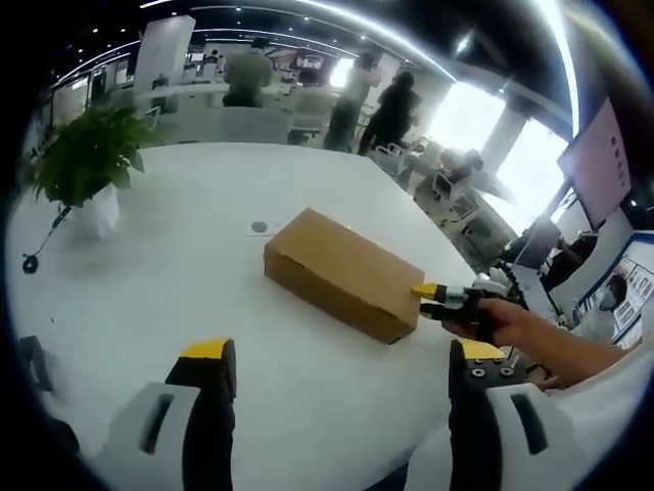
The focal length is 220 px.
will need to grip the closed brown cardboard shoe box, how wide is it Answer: 0.173 metres.
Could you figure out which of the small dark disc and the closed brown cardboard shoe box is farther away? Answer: The small dark disc.
